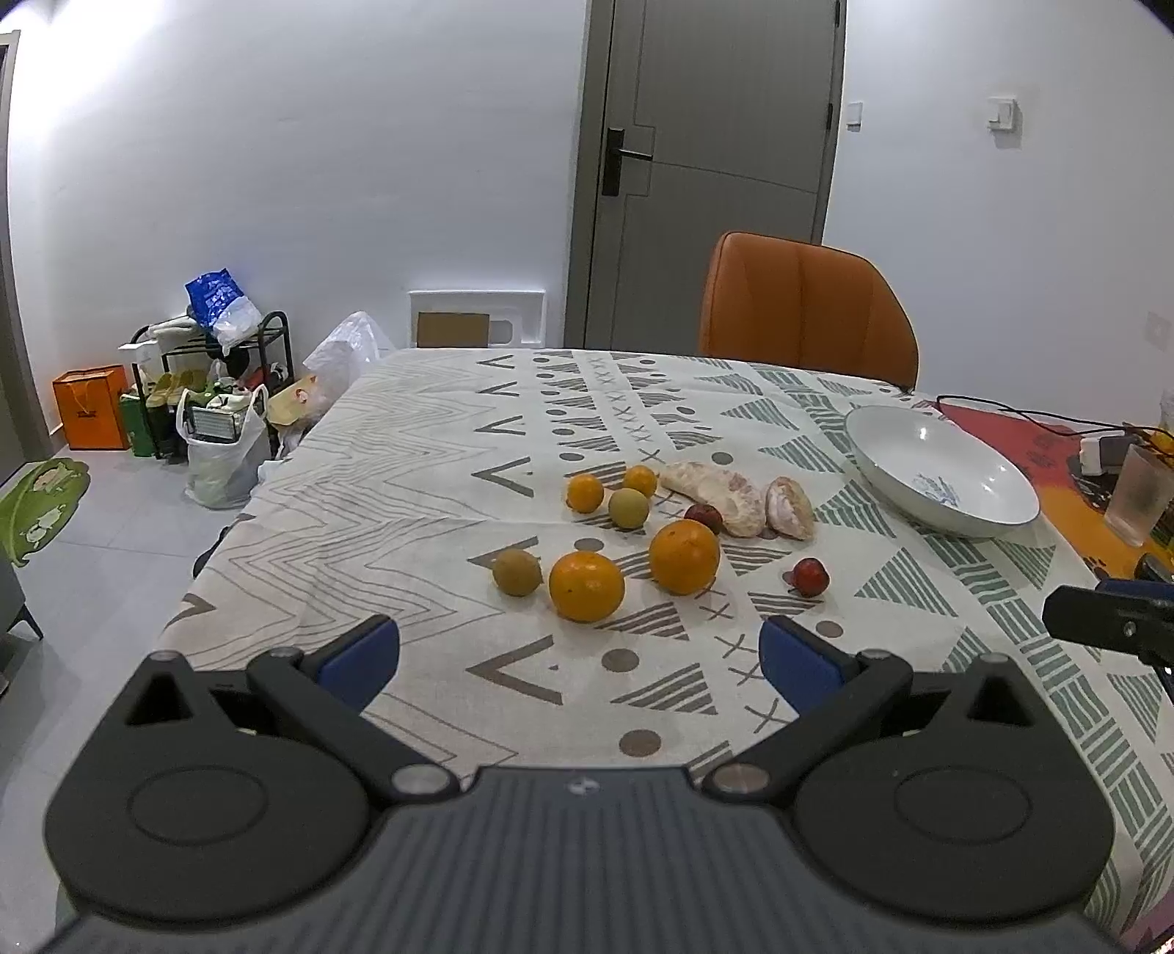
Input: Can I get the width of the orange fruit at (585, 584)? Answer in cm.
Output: Somewhere near 3.9 centimetres.
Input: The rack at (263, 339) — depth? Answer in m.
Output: Roughly 1.537 metres from the viewpoint.
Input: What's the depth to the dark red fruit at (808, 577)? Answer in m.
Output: The dark red fruit at (808, 577) sits about 0.302 metres away.
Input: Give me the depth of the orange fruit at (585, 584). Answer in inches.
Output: It's 10.7 inches away.
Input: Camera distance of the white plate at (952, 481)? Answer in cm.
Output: Its depth is about 44.7 centimetres.
